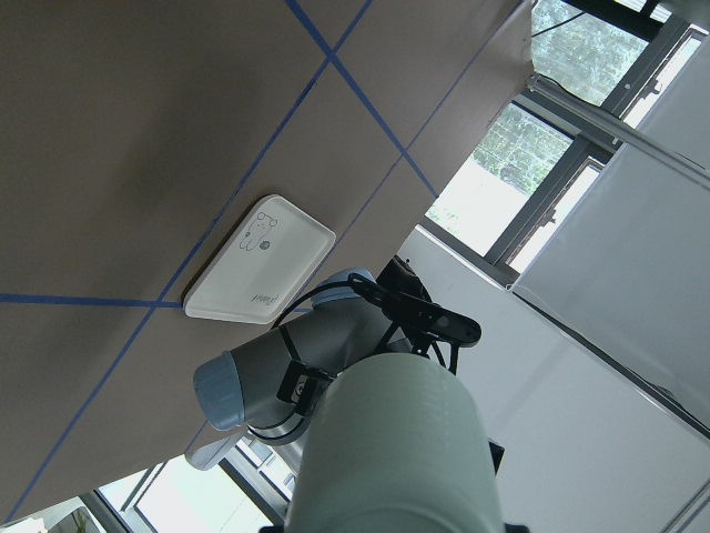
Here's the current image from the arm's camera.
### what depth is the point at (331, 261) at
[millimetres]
Its depth is about 1090 millimetres.

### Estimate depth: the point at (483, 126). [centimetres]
Somewhere near 128.9 centimetres.

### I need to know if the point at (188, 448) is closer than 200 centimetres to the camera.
yes

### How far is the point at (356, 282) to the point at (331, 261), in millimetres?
About 578 millimetres.

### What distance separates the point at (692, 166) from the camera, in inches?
Estimated at 47.6 inches.

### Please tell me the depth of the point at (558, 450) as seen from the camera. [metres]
I'd say 2.270 metres.

